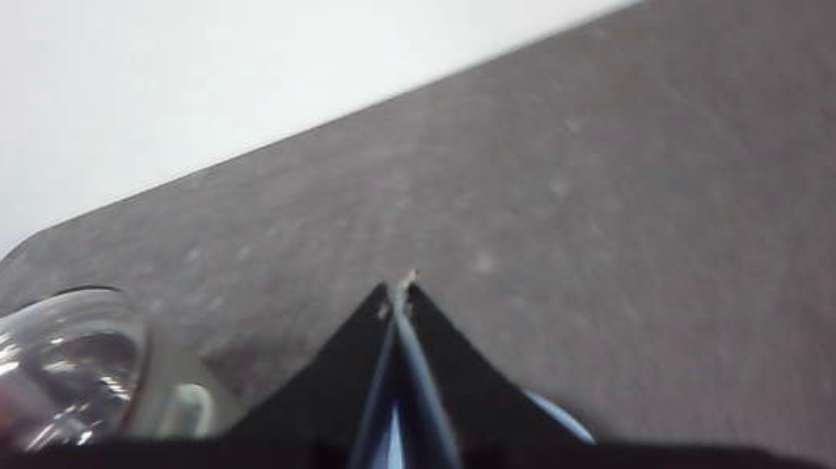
Ignoring sideways offset, the lid seen at <59, 363> is ahead of the fingertips along the gripper's pointing direction by 29 cm.
Measured left/right from the fingertips, the lid seen at <59, 363> sits 23 cm to the left.
To bring the jaws onto the lid seen at <59, 363> vertically in the wrist view, the gripper should travel 23 cm down.
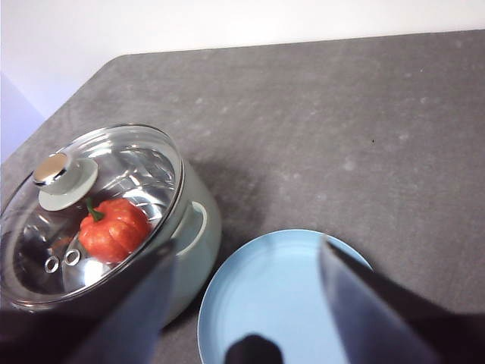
Ignoring sideways offset, the plate seen at <280, 296> is ahead of the fingertips along the gripper's pointing direction by 20 cm.
Measured left/right from the fingertips, the plate seen at <280, 296> sits 4 cm to the right.
To bring the jaws onto the plate seen at <280, 296> vertically in the wrist view, the gripper should travel 19 cm down.
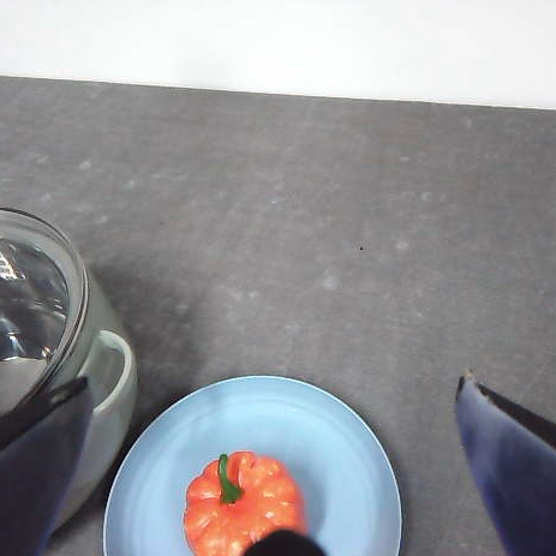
Ignoring sideways offset, the plate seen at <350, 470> is ahead of the fingertips along the gripper's pointing direction by 21 cm.
Measured left/right from the fingertips, the plate sits 6 cm to the right.
To bring the jaws onto the plate vertically in the wrist view, the gripper should travel 20 cm down.
